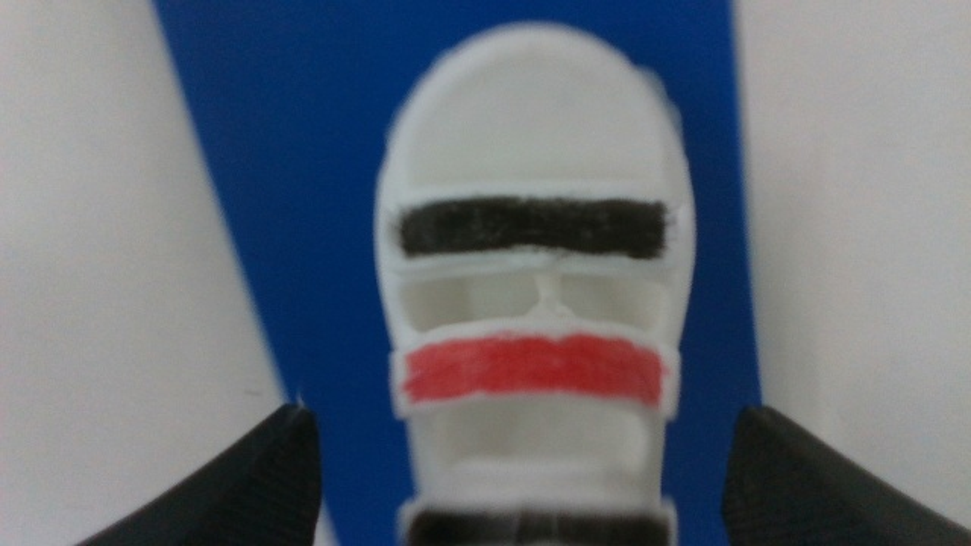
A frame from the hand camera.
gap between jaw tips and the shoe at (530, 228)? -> The separation between the fingertips and the shoe at (530, 228) measures 0.039 meters.
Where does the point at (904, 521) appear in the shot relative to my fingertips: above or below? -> In the shot, the point at (904, 521) is below the fingertips.
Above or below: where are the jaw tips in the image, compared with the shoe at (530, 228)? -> In the image, the jaw tips are below the shoe at (530, 228).
